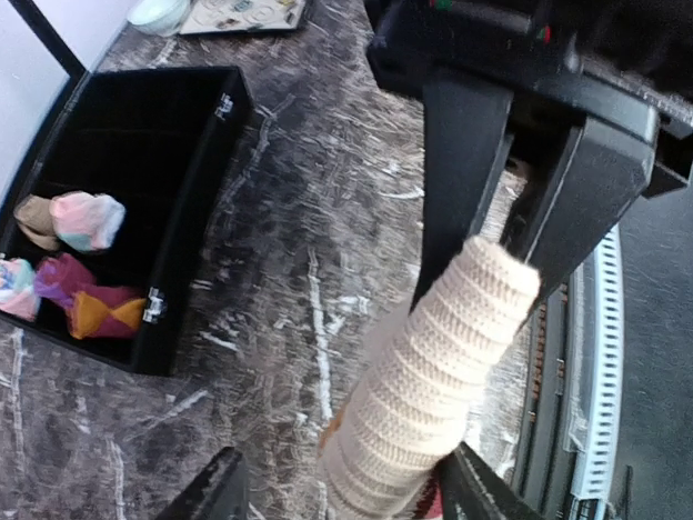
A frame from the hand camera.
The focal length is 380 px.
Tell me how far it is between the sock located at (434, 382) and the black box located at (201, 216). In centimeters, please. 36.3 cm
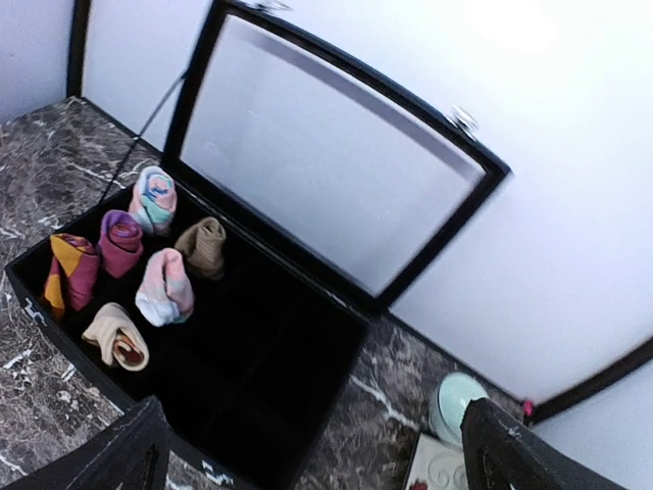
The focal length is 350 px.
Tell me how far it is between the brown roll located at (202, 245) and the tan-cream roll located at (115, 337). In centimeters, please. 15.3 cm
